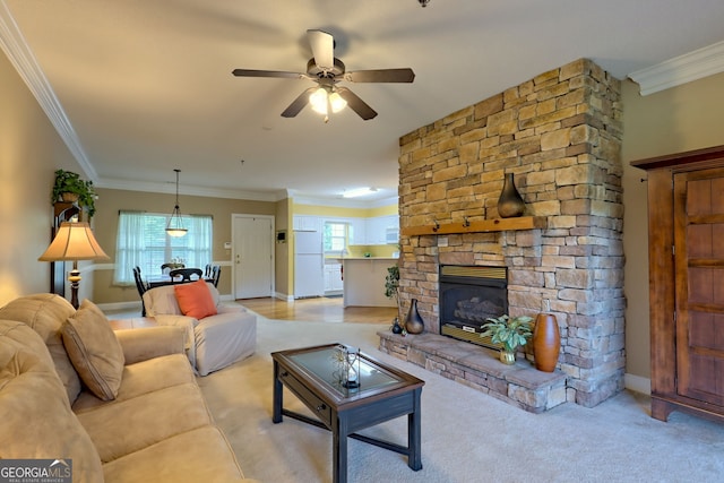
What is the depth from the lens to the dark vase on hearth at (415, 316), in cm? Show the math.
Edges: (411, 298), (421, 333)
Physical size across the view ≈ 39.2 cm
Size in the image = sqrt((421 - 411)^2 + (333 - 298)^2) = 36 px
Focal length ≈ 350 px
Depth = focal length * physical size / size in the image = 350 * 39.2 / 36 = 381.1 cm
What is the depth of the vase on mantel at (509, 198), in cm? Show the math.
Edges: (507, 173), (512, 217)
Physical size across the view ≈ 37.6 cm
Size in the image = sqrt((512 - 507)^2 + (217 - 173)^2) = 44 px
Depth = focal length * physical size / size in the image = 350 * 37.6 / 44 = 299.1 cm
